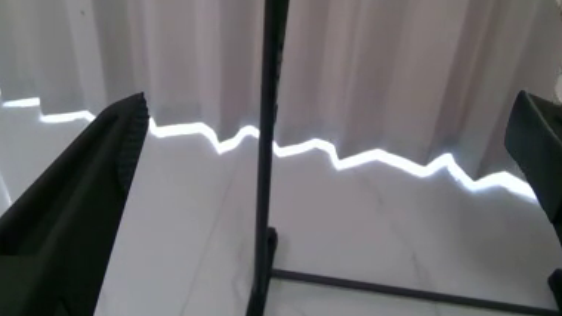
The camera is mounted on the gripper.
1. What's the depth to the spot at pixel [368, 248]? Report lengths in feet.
The camera is 4.1 ft from the spot at pixel [368, 248].
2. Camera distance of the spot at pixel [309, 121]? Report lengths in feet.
That's 5.2 ft.
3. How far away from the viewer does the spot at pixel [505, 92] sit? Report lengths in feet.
4.5 ft, roughly.
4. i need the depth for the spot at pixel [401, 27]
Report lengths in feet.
Depth: 4.4 ft.
